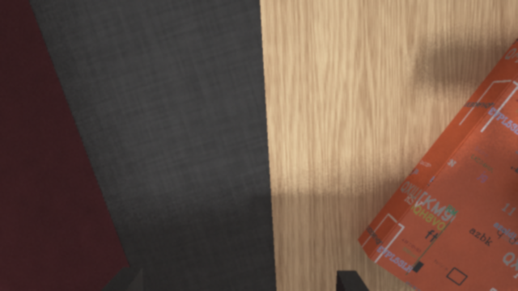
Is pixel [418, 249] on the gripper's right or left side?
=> right
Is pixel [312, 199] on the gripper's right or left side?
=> right
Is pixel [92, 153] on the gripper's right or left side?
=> left
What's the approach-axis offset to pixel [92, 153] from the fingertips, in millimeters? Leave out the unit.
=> 111
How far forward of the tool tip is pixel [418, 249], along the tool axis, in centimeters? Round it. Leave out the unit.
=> 7
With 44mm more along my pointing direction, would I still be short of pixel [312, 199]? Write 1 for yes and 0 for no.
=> 1
